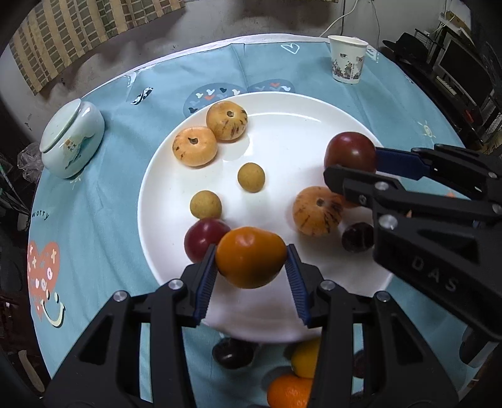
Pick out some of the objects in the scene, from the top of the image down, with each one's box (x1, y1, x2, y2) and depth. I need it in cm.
- white paper cup: [328, 35, 368, 84]; 21.4 cm
- white round plate: [137, 92, 391, 342]; 20.9 cm
- small brown longan: [238, 163, 265, 193]; 16.9 cm
- yellow fruit: [292, 186, 344, 236]; 13.6 cm
- small brown longan: [190, 190, 222, 219]; 15.6 cm
- dark purple grape: [342, 222, 374, 253]; 13.2 cm
- dark purple grape: [212, 337, 257, 369]; 11.2 cm

